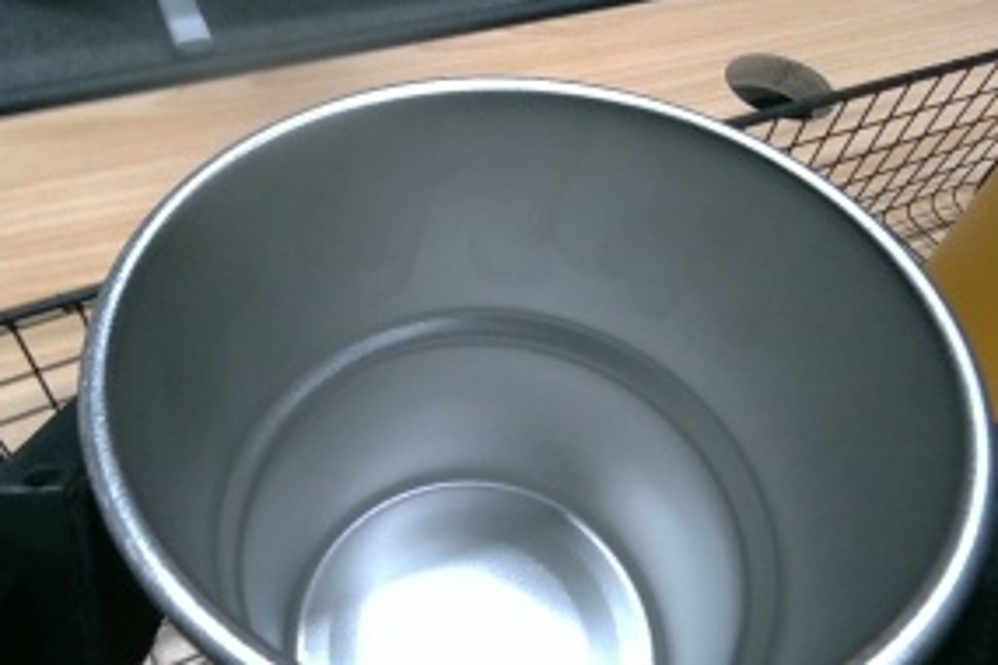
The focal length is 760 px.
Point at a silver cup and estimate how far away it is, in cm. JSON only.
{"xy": [537, 428], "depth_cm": 12.5}
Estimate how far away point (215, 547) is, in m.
0.085
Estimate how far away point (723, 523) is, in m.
0.099
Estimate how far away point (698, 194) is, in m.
0.086
